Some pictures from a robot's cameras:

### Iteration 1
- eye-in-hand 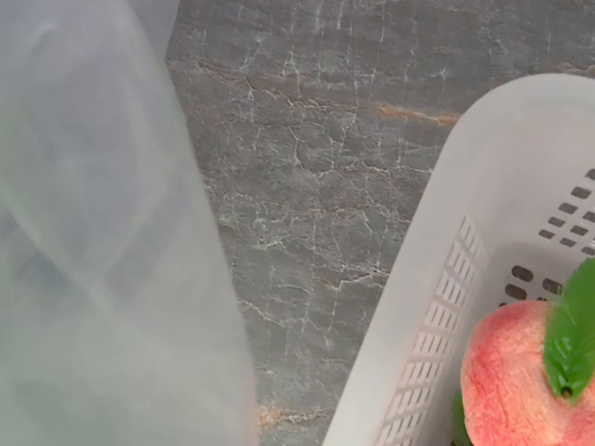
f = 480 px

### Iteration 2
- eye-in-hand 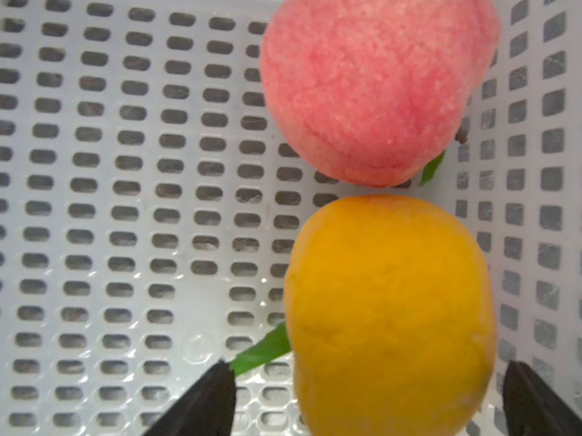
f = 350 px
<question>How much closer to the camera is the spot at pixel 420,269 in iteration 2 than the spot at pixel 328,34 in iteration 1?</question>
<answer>19.7cm</answer>

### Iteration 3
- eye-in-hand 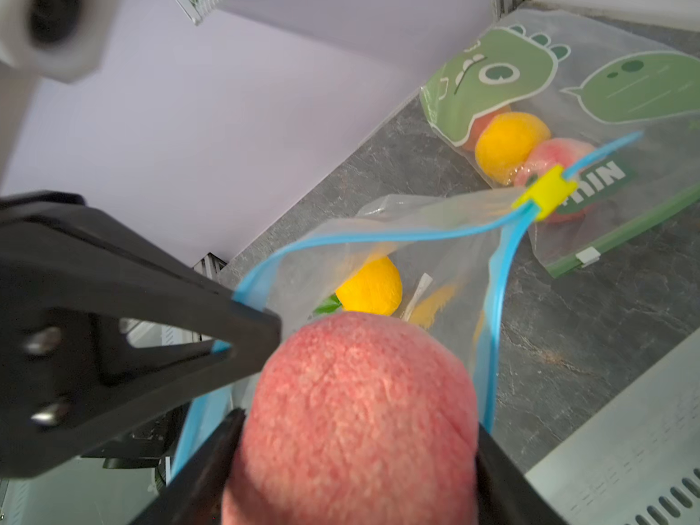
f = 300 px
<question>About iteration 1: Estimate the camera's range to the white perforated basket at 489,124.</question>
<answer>15.1cm</answer>
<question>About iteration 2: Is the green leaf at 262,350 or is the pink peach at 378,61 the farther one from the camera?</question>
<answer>the green leaf</answer>
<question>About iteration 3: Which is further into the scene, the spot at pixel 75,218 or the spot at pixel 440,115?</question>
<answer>the spot at pixel 440,115</answer>
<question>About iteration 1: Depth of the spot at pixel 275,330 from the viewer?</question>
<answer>26.2cm</answer>
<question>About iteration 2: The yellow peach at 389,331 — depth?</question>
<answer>8.7cm</answer>
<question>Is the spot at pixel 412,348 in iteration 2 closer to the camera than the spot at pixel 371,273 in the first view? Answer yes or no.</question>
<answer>yes</answer>
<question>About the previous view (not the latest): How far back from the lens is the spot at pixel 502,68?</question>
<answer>10.7cm</answer>
